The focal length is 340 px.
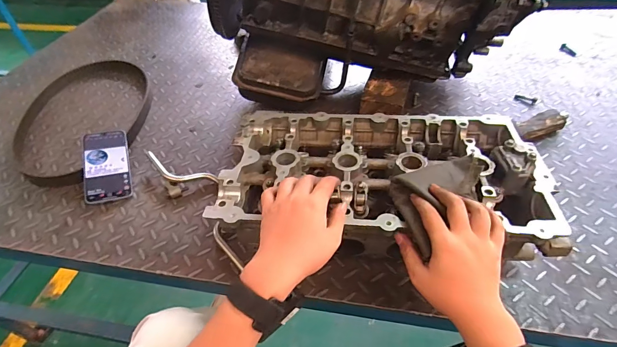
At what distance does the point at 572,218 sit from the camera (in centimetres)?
55.9

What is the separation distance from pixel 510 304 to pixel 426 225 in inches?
8.26

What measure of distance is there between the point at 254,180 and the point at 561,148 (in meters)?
0.60

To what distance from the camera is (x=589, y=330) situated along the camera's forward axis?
0.44 meters

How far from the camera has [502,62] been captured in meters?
0.87

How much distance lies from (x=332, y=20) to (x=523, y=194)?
482 millimetres

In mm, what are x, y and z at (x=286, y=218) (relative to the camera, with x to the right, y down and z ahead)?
(-25, 49, 369)

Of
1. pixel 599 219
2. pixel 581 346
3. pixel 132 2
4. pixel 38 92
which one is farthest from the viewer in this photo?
pixel 132 2

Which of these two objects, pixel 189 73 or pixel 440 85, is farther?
pixel 189 73

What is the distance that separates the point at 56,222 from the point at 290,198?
1.503ft

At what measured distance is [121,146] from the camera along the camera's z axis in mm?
662

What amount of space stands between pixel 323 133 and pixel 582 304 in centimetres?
44.4

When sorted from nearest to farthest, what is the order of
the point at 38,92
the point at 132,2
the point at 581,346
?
the point at 581,346 → the point at 38,92 → the point at 132,2

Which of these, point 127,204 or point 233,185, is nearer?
point 233,185

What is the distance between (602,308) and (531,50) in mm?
691

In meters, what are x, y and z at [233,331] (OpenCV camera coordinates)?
(-0.071, 0.149, 0.318)

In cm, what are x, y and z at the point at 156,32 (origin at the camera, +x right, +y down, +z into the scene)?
(-49.2, -45.8, 109.7)

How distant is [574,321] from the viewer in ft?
1.47

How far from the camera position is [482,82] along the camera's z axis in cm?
81.5

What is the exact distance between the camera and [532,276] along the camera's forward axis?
496mm

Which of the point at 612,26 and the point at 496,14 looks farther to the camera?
the point at 612,26

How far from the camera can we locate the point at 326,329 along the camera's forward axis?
1.06 metres

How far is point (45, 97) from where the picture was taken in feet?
2.61
